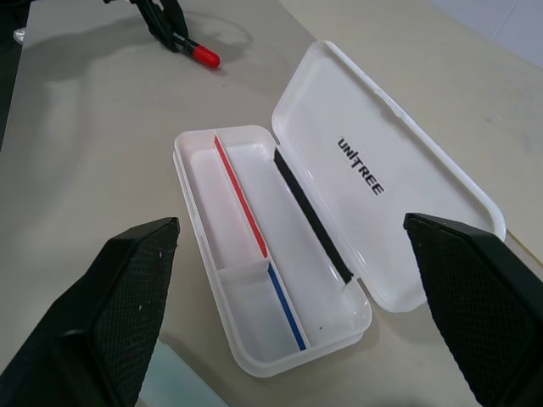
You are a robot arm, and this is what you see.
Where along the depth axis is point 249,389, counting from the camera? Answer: 186 millimeters
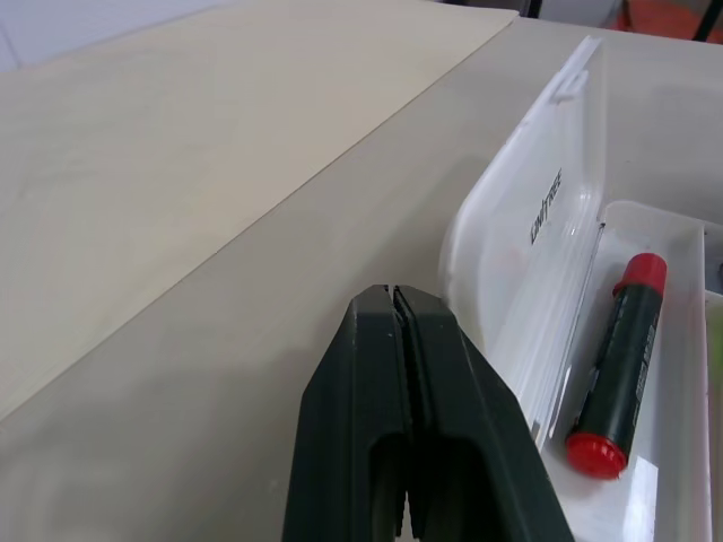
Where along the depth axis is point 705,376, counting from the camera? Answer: 161 millimeters
